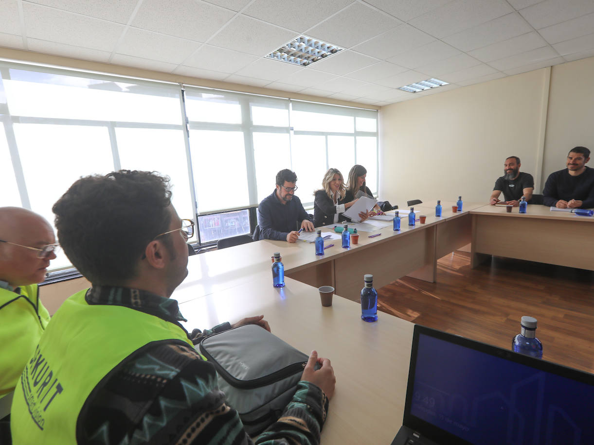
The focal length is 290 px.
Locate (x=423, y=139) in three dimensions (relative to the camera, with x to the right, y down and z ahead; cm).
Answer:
(265, -174, 613)

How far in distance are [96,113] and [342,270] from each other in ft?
11.3

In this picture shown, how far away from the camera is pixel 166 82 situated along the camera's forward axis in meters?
3.89

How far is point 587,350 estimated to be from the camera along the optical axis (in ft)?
7.02

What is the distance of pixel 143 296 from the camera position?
2.10 ft

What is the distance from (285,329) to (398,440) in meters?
0.61

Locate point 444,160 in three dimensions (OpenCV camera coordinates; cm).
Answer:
(298, -125, 586)

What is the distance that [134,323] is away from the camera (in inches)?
21.6

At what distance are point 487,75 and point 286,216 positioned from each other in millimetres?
4262

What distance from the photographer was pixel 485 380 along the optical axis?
61 centimetres

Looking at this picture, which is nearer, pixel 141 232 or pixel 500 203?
pixel 141 232

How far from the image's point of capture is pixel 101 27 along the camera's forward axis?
2.53m

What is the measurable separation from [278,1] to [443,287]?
3307mm

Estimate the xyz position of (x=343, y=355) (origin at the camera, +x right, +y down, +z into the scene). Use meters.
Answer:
(0.16, 0.47, 1.02)

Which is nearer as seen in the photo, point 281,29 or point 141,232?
point 141,232

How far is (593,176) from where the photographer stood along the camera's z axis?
11.2 ft

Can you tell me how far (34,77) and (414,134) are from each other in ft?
20.3

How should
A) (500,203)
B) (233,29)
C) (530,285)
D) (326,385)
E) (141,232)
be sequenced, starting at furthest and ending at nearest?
1. (500,203)
2. (530,285)
3. (233,29)
4. (326,385)
5. (141,232)

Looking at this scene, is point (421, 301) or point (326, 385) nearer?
point (326, 385)

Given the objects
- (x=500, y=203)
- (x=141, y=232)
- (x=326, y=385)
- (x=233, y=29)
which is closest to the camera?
(x=141, y=232)

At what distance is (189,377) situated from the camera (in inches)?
19.7

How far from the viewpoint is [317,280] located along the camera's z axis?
7.36 ft

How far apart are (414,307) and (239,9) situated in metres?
3.15
